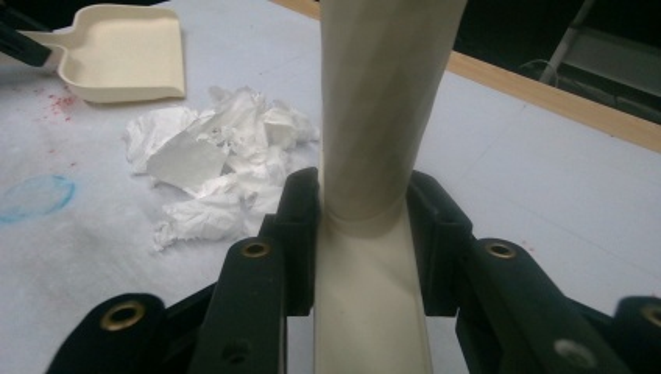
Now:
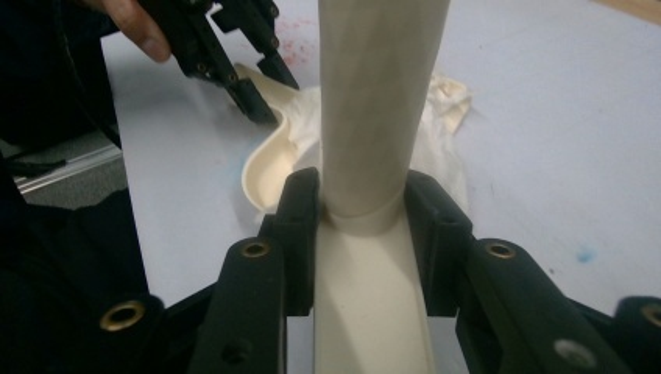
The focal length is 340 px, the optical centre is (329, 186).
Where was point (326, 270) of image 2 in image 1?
moved
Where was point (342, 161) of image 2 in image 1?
moved
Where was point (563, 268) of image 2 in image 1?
hidden
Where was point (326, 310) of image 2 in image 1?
moved
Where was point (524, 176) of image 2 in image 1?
[284, 176]
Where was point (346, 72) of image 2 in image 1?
moved
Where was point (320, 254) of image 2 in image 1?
moved
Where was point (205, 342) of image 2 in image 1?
on the gripper
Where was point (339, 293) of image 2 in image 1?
moved
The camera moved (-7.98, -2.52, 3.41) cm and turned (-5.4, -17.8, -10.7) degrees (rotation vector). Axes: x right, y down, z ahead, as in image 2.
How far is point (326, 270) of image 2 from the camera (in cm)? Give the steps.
Match in image 1: it moved, so can't triangulate
Depth ≈ 8.2 cm
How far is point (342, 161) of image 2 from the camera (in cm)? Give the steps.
Match in image 1: it moved, so can't triangulate
Depth ≈ 8.0 cm
